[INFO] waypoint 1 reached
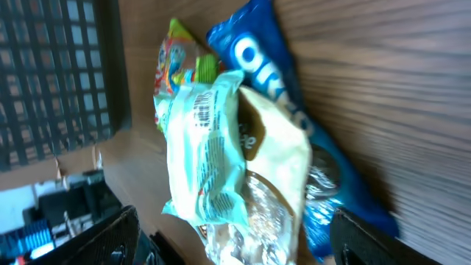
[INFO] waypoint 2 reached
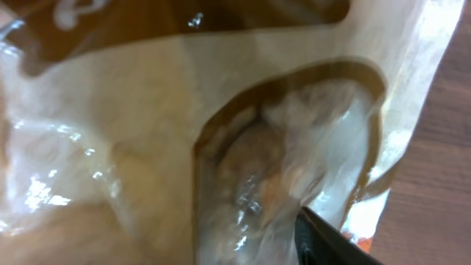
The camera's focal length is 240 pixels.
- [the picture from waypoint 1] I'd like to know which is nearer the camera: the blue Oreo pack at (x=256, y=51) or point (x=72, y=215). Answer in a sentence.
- Between point (x=72, y=215) and the blue Oreo pack at (x=256, y=51), the nearer to the camera turns out to be the blue Oreo pack at (x=256, y=51).
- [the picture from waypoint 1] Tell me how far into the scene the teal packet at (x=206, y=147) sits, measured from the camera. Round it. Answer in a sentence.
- The distance from the camera to the teal packet at (x=206, y=147) is 16 centimetres.
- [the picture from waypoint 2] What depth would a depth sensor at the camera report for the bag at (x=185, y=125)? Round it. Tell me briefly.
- The depth at the bag at (x=185, y=125) is 10 centimetres.
